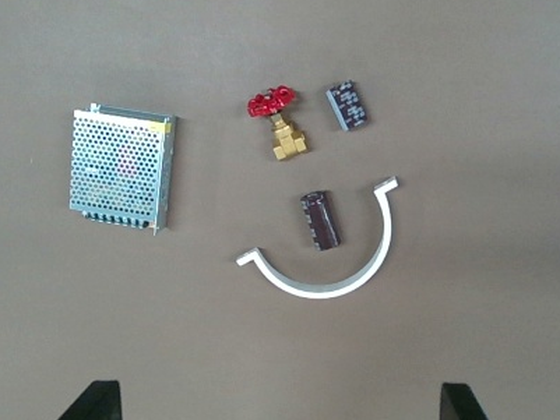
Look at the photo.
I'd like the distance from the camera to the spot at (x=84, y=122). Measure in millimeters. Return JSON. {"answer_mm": 587}
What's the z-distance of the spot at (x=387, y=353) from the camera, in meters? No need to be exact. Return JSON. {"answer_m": 0.64}
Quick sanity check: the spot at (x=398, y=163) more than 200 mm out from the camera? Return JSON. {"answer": true}
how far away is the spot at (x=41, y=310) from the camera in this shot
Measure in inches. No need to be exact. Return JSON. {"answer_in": 27}
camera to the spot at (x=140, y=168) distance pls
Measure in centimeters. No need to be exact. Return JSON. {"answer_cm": 59}
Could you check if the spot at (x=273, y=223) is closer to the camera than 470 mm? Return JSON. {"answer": false}
